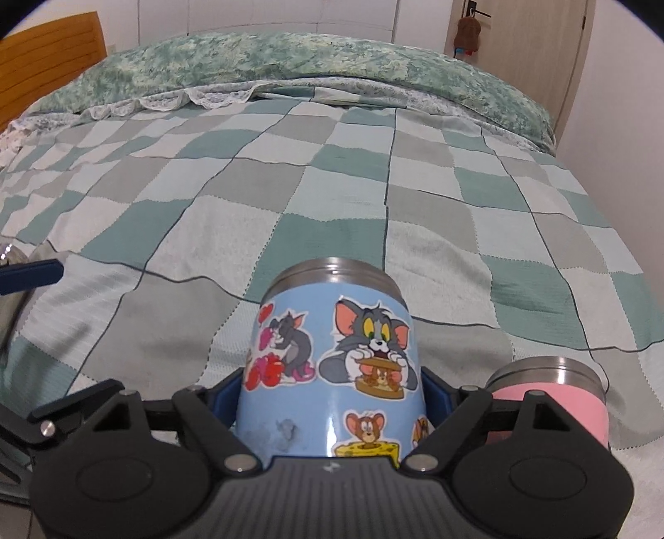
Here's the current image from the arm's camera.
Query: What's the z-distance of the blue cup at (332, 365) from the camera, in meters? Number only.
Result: 0.094
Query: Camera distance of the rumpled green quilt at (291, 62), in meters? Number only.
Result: 0.568
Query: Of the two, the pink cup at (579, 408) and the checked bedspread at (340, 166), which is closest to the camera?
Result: pink cup
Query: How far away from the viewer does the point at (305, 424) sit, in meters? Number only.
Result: 0.084
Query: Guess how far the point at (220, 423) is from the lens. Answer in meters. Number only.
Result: 0.071
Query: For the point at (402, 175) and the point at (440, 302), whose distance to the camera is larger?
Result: point at (402, 175)
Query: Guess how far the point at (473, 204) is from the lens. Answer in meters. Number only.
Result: 0.339
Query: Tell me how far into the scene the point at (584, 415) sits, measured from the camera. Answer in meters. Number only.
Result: 0.092
